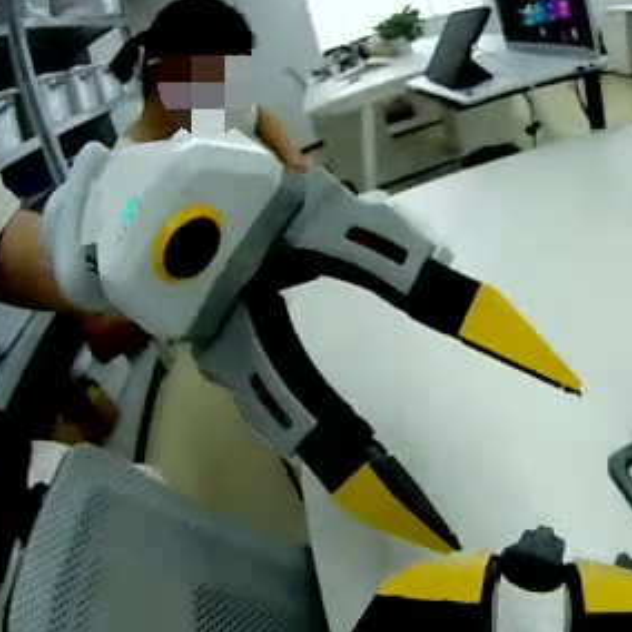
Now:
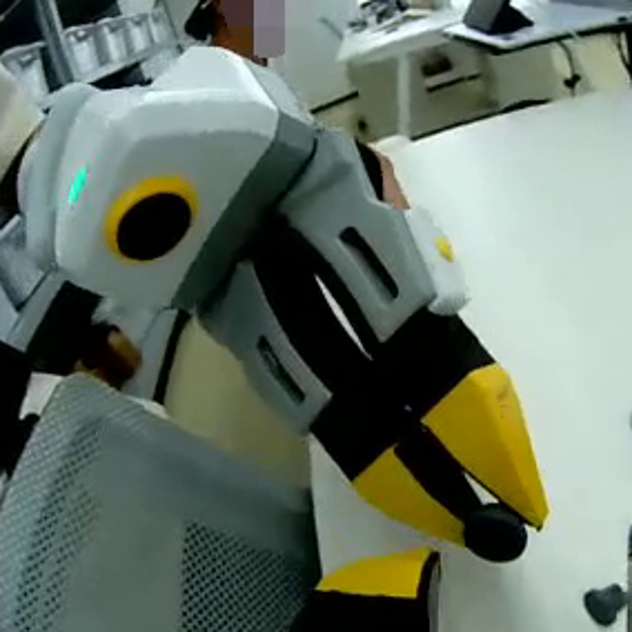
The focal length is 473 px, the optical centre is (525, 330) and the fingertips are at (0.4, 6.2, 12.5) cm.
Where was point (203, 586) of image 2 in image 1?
out of view
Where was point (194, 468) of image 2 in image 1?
[199, 532]
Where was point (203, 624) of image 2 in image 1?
out of view
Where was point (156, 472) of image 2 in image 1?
[165, 539]
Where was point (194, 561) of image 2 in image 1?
[205, 621]
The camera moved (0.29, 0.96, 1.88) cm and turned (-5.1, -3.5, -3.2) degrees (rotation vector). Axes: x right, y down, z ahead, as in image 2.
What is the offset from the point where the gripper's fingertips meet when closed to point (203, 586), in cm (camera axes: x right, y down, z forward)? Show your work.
In image 1: out of view, so can't triangulate
Estimated depth ≈ 17.1 cm
Right of the camera ≈ -16.1 cm
Down from the camera ≈ 12.8 cm
Offset = (right, down, depth) - fingertips = (-16.1, 12.8, 17.1) - (0.4, 6.2, 12.5) = (-16.5, 6.6, 4.6) cm
Would closing now pinch that exact spot? no
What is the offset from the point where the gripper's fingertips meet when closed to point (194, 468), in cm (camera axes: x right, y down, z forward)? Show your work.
In image 1: (199, 532)
Lens distortion: too large to triangulate
Estimated depth ≈ 19.2 cm
Right of the camera ≈ -16.9 cm
Down from the camera ≈ 7.1 cm
Offset = (right, down, depth) - fingertips = (-16.9, 7.1, 19.2) - (0.4, 6.2, 12.5) = (-17.3, 0.9, 6.7) cm
Would closing now pinch that exact spot? no
